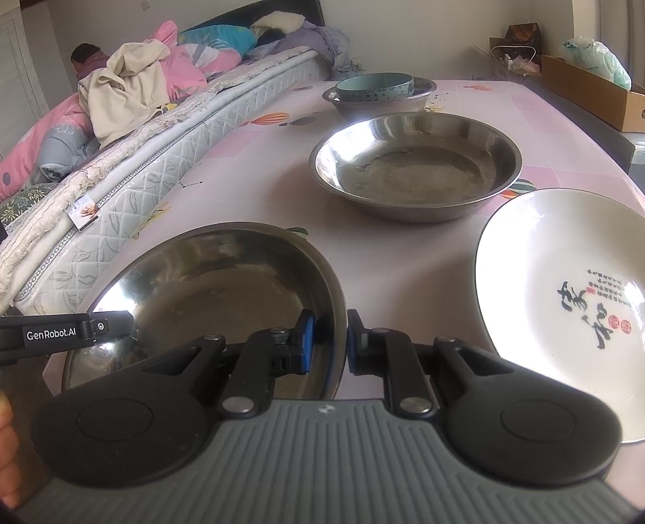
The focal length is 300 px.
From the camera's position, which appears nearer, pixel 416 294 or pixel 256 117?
pixel 416 294

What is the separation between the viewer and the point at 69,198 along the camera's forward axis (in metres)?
0.405

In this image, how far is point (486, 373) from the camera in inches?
2.61

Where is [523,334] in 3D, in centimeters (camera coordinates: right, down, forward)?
(10.4, 4.7, 13.0)

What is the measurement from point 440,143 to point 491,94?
0.965 ft

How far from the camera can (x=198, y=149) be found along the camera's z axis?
764mm

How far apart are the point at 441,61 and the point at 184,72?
4.931ft

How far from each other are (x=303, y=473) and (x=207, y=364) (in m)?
0.041

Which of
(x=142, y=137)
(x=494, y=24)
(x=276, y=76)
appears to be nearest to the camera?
(x=142, y=137)

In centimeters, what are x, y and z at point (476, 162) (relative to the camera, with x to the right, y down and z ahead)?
(15.1, -8.5, 26.8)

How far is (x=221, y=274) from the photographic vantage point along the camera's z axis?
7.70 inches

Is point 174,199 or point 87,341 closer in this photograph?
point 87,341

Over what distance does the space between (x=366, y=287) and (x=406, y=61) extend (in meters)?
1.926

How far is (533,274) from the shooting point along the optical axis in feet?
0.514

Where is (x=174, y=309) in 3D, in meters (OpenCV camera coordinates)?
(-0.103, 0.043, 0.184)

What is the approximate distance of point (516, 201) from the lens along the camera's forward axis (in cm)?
17.7

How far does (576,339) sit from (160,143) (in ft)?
2.633

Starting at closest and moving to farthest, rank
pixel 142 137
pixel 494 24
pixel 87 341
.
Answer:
pixel 87 341 < pixel 142 137 < pixel 494 24

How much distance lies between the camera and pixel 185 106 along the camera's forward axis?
2.323 feet

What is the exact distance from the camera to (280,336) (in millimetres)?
91

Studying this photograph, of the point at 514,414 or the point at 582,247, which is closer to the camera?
the point at 514,414

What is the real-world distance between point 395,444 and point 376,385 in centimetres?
10.9

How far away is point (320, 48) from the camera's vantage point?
54.35 inches
